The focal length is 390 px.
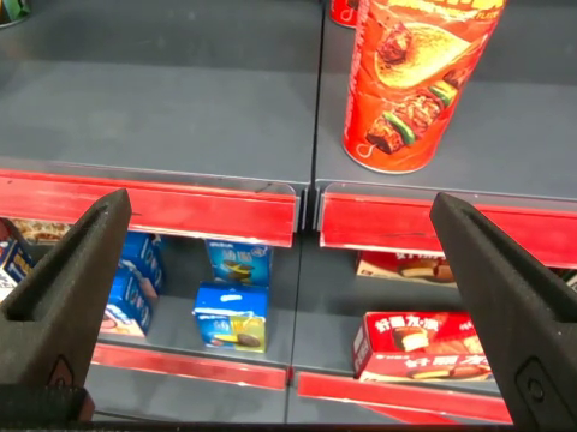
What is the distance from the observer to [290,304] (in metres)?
0.611

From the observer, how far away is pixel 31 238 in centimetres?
63.0

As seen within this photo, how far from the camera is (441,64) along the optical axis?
21.4 centimetres

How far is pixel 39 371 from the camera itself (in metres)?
0.066

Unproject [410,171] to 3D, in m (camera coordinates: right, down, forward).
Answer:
(0.083, -0.031, 0.277)

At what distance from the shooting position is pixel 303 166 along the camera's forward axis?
0.282m

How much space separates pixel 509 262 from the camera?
0.097 m

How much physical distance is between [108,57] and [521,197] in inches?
14.47

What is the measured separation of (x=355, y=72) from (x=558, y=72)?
223 millimetres

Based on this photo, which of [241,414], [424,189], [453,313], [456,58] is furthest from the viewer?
[241,414]

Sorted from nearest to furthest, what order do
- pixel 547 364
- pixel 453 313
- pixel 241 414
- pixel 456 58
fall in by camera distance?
pixel 547 364 < pixel 456 58 < pixel 453 313 < pixel 241 414

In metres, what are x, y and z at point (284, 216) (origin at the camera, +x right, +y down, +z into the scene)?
(-0.004, 0.000, 0.277)

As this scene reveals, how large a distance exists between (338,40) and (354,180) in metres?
0.186

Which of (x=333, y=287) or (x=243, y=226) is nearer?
(x=243, y=226)

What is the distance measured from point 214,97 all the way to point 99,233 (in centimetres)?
25.6

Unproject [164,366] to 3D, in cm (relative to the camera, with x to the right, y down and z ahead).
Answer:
(-18.5, 22.3, 56.8)

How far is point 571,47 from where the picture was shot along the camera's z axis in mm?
377

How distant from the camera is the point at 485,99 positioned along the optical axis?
1.079 ft

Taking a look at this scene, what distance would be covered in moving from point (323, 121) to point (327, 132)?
0.040ft

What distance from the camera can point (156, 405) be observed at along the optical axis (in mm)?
714

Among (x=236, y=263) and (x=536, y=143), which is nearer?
(x=536, y=143)

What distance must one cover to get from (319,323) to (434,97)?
43.1 cm

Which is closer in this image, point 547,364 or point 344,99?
point 547,364
